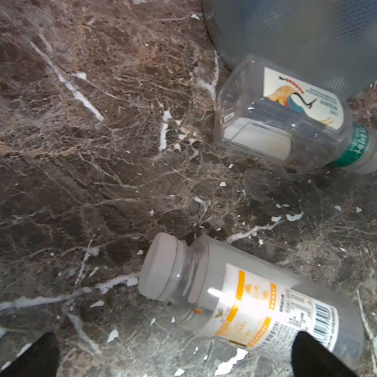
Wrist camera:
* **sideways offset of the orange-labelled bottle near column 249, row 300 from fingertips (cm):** 5 right
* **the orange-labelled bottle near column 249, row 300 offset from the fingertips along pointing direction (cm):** 4
